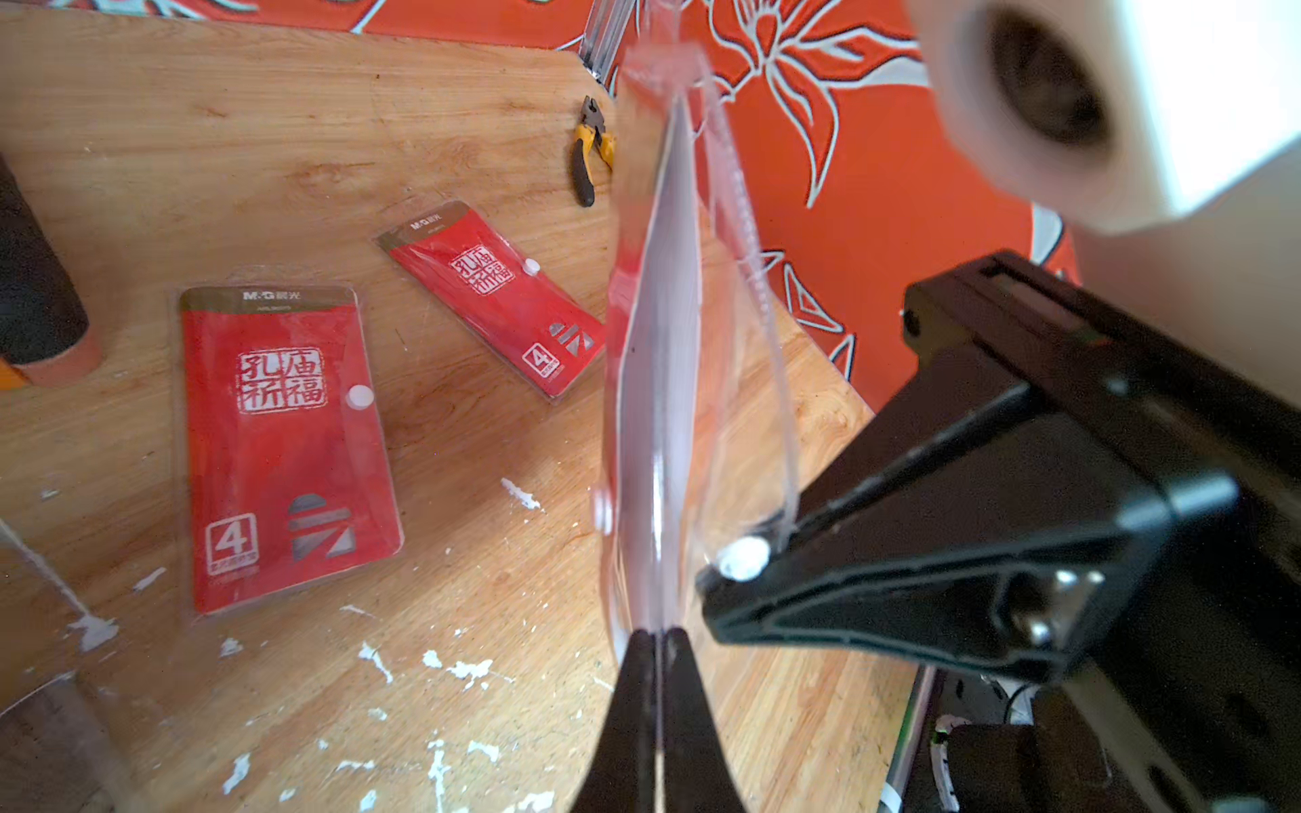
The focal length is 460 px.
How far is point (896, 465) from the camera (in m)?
0.097
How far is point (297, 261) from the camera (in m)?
0.287
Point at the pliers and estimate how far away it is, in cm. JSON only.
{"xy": [588, 155], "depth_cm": 48.4}
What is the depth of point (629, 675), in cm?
7.9
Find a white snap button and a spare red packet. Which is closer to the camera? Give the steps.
White snap button: at (740, 559), depth ~ 9.8 cm
Spare red packet: at (281, 450), depth ~ 22.8 cm
Comparison: 9.8 < 22.8
Closer: white snap button
